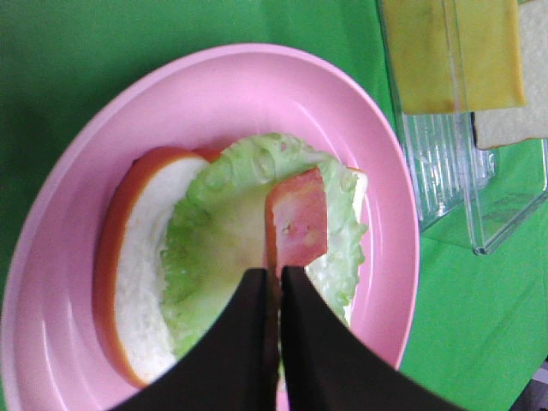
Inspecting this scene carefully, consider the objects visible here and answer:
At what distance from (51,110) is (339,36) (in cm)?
16.2

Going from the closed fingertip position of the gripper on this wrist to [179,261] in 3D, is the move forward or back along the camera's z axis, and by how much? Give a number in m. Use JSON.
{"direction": "forward", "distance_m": 0.036}

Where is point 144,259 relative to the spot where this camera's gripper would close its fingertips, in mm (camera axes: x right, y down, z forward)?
(-46, -5, 32)

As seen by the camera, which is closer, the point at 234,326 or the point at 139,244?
the point at 234,326

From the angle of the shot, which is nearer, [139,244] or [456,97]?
[139,244]

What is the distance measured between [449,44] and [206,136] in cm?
15.3

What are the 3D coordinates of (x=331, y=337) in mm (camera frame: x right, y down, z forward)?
(11, 29, 81)

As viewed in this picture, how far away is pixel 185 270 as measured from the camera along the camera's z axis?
0.158 m

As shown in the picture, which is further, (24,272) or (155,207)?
(155,207)

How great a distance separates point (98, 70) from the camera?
0.530 ft

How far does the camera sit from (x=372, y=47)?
265 millimetres

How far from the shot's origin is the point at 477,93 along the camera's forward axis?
0.238 metres

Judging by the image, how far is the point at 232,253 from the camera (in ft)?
0.540

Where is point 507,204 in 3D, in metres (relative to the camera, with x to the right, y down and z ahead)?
(0.182, 0.013, 0.330)

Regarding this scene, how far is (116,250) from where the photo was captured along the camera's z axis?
0.493 ft

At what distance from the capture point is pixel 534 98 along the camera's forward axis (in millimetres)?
311

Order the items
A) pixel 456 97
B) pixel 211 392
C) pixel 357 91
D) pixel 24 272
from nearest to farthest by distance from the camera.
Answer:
pixel 211 392 < pixel 24 272 < pixel 357 91 < pixel 456 97

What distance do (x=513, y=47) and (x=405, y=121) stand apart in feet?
0.269

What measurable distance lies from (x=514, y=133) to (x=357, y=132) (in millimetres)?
175

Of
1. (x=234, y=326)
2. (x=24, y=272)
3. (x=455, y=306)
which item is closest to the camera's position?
(x=234, y=326)

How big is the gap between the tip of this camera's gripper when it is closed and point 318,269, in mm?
84

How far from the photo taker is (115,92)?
0.166 meters

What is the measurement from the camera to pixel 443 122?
317 millimetres

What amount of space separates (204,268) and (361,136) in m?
0.115

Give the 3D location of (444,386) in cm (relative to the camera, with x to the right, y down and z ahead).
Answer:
(13.7, 15.9, 34.0)

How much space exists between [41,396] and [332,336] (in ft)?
0.349

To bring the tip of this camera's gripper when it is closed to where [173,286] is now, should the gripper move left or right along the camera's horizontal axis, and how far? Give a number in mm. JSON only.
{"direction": "left", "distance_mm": 36}
